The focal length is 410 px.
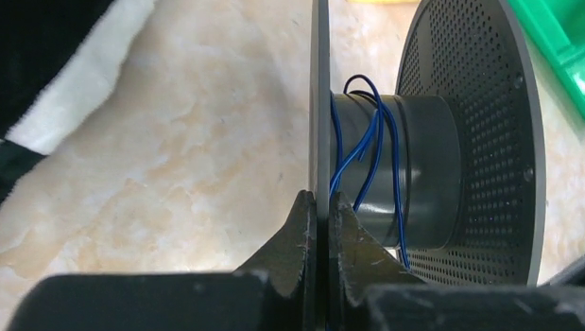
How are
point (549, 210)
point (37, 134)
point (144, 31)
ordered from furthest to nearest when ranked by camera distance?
point (549, 210), point (144, 31), point (37, 134)

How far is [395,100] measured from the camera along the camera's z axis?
185 mm

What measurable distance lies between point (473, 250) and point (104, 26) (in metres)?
0.232

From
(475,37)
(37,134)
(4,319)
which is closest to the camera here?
(475,37)

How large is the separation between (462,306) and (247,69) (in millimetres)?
345

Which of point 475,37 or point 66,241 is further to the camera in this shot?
point 66,241

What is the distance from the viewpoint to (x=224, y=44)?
35.3cm

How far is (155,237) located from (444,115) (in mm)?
244

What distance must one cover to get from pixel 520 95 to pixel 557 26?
40.2 centimetres

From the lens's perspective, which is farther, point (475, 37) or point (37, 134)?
point (37, 134)

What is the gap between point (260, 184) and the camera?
14.10 inches

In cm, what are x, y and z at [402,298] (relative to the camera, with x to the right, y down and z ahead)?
(0.9, 1.1, 3.2)

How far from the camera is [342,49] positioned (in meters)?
0.391

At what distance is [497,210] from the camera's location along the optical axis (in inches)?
5.41

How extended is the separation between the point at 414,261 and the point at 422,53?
0.356 ft

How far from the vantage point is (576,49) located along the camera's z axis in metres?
0.432

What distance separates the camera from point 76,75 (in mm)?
240

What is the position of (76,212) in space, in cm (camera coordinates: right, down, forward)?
(-15.7, 3.4, 31.2)

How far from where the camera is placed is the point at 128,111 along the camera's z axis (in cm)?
32.7

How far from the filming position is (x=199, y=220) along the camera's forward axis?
0.341 meters

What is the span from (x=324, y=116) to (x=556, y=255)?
19.01 inches

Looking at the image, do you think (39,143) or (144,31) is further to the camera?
(144,31)

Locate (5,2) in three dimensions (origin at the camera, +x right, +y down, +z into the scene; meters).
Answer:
(-0.122, -0.070, 0.180)
